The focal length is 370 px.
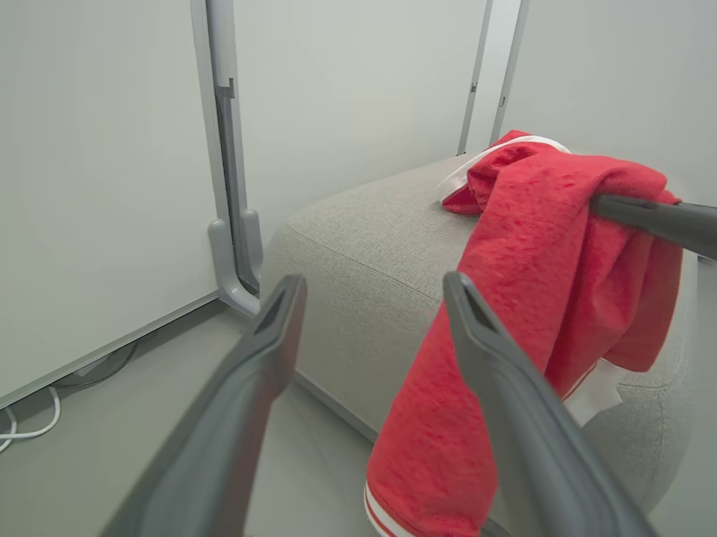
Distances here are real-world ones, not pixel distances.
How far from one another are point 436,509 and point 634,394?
201 mm

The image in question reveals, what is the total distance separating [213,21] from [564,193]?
2.183ft

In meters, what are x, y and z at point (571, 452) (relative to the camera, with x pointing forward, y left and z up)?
(0.053, -0.033, -0.028)

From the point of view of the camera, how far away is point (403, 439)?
0.772 feet

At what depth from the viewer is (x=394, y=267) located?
0.43 m

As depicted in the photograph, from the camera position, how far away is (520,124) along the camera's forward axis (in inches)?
52.92

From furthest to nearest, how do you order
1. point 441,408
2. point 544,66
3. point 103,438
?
point 544,66 → point 103,438 → point 441,408

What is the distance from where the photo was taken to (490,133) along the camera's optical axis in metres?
1.46

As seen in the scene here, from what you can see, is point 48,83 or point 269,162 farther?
point 269,162

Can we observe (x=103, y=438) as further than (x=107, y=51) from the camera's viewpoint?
Yes

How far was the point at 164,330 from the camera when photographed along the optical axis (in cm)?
83.0

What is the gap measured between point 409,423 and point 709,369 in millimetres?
944

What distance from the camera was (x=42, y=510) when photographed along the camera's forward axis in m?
0.51

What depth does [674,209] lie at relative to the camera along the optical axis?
161mm

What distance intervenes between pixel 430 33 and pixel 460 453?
3.893ft

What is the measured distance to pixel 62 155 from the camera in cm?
51.9

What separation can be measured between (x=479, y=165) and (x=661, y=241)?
281mm

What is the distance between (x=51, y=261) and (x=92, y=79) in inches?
10.70

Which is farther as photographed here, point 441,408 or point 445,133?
point 445,133

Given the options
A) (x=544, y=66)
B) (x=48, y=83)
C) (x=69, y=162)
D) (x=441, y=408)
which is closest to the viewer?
(x=441, y=408)

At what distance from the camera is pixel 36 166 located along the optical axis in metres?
0.50

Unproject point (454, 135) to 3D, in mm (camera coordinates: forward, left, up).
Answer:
(1427, -390, 539)

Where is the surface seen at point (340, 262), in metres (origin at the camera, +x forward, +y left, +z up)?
(0.465, 0.021, 0.007)
